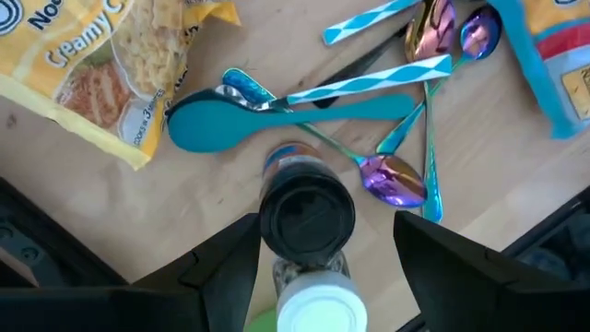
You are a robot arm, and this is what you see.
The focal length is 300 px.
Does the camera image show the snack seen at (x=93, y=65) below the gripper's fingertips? No.
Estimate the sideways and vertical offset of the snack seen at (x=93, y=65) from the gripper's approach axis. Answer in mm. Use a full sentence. To line the gripper up with the snack seen at (x=93, y=65) in its own frame, it should move 123mm left and 54mm up.
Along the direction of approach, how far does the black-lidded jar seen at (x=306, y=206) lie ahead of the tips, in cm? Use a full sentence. Moving straight along its axis, the tool tip reaches the level of the black-lidded jar seen at (x=306, y=206) after 2.3cm.
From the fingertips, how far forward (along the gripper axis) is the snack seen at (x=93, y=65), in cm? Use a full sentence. Along where the gripper points, the separation between its tips and the snack seen at (x=93, y=65) is 7.5cm.
